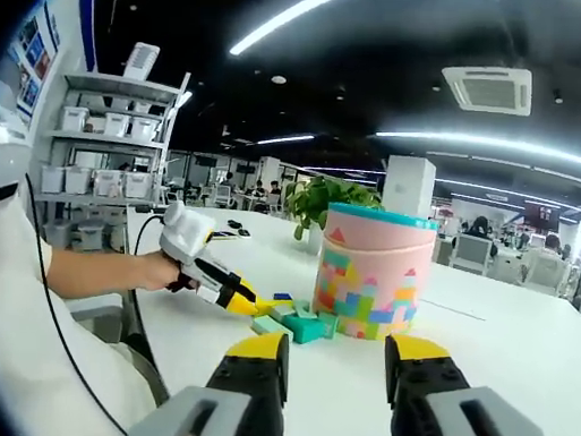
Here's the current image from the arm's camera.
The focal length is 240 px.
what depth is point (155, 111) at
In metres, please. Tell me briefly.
2.92 meters or so.

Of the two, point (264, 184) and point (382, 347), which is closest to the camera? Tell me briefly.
Should be point (382, 347).

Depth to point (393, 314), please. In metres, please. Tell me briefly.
Close to 0.32 meters.

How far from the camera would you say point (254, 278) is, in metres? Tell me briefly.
About 0.54 meters from the camera.

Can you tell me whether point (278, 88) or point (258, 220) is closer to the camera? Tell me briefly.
Closer: point (258, 220)

